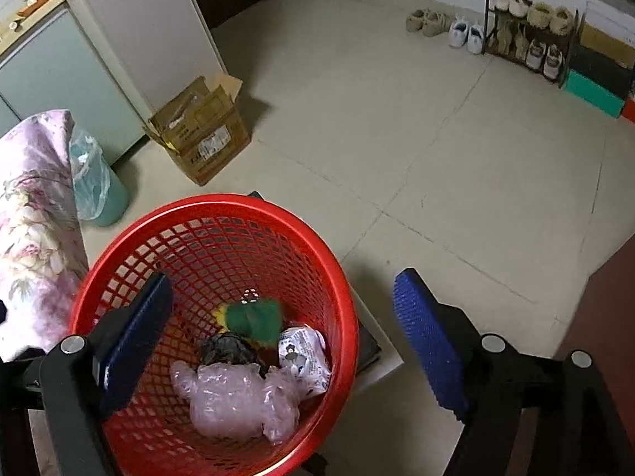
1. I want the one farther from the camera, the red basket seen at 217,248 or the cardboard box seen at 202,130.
The cardboard box.
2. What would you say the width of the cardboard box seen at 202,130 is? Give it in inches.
12.0 inches.
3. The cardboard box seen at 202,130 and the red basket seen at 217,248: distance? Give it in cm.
85.9 centimetres.
